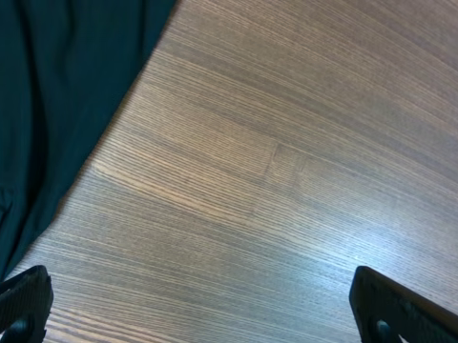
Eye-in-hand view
Ignoring sideways offset, the dark garment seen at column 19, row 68 is ahead of the fingertips along the gripper's pointing direction by 19.6 centimetres.
Lining the jaws up with the dark garment requires a translation of 15.3 centimetres to the left and 3.8 centimetres up.
